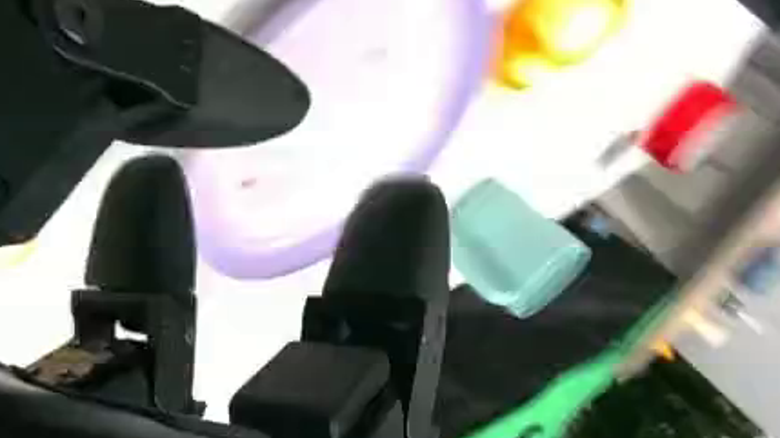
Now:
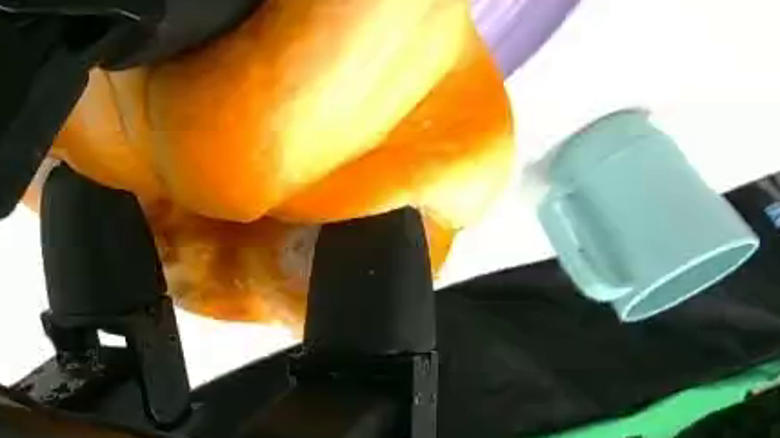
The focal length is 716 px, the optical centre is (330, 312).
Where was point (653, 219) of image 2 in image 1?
[520, 243]
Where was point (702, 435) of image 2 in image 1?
[587, 433]
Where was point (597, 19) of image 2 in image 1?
[463, 128]
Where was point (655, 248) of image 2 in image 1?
[525, 262]
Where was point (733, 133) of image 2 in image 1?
[554, 179]
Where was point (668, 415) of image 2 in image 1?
[556, 401]
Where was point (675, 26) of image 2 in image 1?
[507, 123]
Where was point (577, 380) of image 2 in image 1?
[482, 386]
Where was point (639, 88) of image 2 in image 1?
[492, 162]
